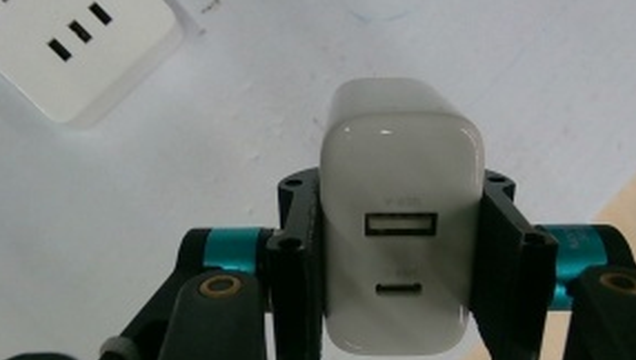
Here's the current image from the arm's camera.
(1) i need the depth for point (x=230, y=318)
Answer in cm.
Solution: 6.6
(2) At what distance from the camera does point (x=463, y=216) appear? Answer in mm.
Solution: 97
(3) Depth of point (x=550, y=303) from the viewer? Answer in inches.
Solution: 3.3
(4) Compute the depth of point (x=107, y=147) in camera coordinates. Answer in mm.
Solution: 291
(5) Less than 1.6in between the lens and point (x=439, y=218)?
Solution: Nope
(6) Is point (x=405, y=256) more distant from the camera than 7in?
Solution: Nope
